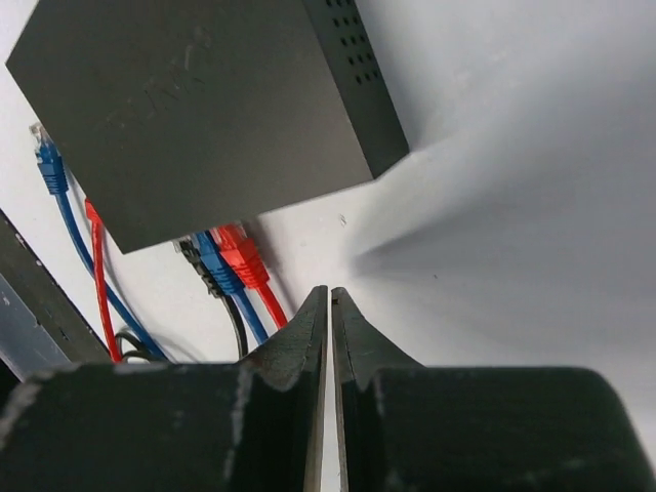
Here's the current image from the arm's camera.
deeper of the black plug at pixel (189,251) and the switch at pixel (195,113):
black plug
closer to viewer the point at (443,255) vs the red plug at pixel (241,256):
point at (443,255)
camera-to-blue plug at pixel (215,269) distance (mm):
187
range the switch at pixel (195,113) to the black plug at pixel (189,251) (mm):
79
closest between the point at (74,299) and the point at (629,163):
point at (629,163)
point-to-point distance the blue plug at pixel (215,269)–the red plug at pixel (241,256) (mm):
21
